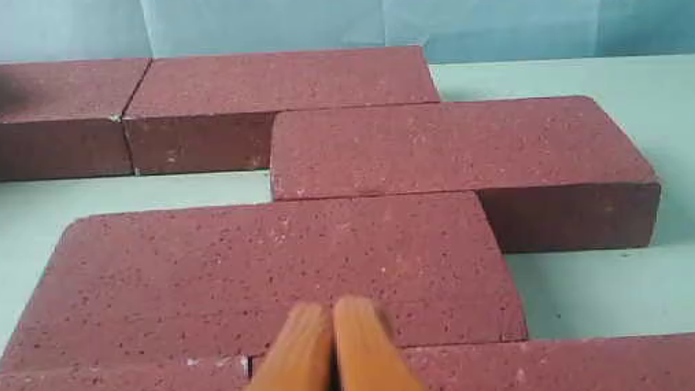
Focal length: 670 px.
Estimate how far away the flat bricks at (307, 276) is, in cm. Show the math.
True size ≈ 23.6 cm
Endpoints: (34, 293), (506, 265)
Size in pixels = √((506 - 34)² + (293 - 265)²) = 473 px
Distance from the camera = focal length × true size / size in pixels = 670 × 23.6 / 473 = 33.4 cm
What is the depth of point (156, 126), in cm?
50.4
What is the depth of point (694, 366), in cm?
27.9
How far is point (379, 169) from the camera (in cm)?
42.5
